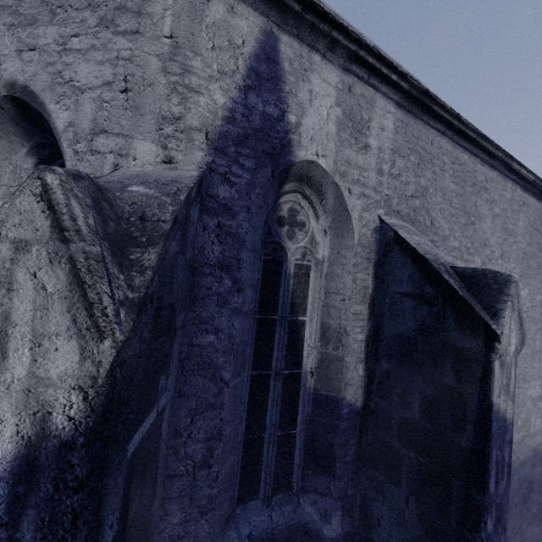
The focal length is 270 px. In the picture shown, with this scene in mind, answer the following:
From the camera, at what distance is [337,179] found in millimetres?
2943

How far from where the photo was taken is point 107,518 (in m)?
1.12

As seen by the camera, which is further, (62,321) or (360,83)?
(360,83)

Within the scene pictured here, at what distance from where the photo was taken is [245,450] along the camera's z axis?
276cm

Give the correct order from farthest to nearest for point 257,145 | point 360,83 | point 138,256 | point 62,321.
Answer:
point 360,83
point 257,145
point 138,256
point 62,321

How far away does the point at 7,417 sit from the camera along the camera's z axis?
2.88ft

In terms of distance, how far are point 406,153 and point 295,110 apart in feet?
5.83

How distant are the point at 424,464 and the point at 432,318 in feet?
4.53

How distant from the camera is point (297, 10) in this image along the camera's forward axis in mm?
2480

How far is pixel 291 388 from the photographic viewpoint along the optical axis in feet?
9.75

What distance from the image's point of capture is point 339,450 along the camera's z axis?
9.82 ft

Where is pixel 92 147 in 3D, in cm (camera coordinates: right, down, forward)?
(-134, -93, 204)

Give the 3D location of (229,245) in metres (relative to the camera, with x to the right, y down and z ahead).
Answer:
(-0.36, -0.22, 2.33)

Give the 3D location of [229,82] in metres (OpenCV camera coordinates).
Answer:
(-0.35, -1.61, 2.32)

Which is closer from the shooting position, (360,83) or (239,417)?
(239,417)

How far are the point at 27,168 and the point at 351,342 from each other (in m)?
3.77

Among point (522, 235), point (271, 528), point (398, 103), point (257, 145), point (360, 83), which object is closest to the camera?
point (257, 145)

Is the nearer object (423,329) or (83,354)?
(83,354)

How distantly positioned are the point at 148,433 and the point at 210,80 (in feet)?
8.51

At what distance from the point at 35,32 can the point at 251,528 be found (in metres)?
4.78

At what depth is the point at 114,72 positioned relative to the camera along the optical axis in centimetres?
206

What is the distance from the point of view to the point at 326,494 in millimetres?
2971

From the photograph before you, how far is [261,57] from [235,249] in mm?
1778
